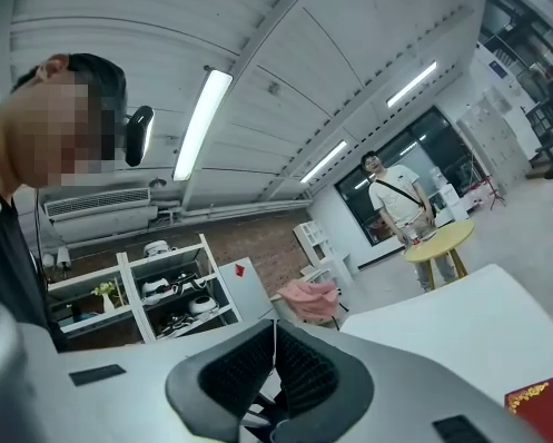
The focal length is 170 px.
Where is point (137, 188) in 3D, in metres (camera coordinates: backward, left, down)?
(-1.747, 1.725, -0.446)

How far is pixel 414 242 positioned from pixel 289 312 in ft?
6.64

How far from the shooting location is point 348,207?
482.1 cm

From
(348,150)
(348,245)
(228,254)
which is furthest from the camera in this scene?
(348,245)

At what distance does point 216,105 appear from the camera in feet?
4.20

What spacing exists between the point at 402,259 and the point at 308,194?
3242 millimetres

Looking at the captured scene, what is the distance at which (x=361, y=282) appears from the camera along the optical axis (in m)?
3.53

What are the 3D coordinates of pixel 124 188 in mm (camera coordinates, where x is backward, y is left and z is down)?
(-1782, 2014, -483)

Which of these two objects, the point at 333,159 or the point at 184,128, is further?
the point at 333,159

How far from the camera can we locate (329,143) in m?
3.47

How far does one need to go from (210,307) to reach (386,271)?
3551 millimetres

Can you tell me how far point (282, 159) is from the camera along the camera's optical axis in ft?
10.76

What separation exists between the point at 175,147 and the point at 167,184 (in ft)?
2.19

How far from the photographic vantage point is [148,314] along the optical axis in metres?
1.65

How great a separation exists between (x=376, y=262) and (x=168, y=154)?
522.8 cm

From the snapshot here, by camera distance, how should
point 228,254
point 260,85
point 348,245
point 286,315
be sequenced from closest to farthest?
point 260,85 < point 286,315 < point 228,254 < point 348,245

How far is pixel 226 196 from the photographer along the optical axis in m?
3.45

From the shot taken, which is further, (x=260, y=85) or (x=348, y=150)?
(x=348, y=150)

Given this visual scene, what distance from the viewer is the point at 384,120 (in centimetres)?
348.5

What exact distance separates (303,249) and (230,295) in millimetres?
2696

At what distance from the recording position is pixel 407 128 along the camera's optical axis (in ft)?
11.31

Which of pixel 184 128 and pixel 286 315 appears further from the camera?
pixel 286 315

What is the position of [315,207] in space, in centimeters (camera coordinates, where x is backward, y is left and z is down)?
(-540.3, -126.3, -46.2)
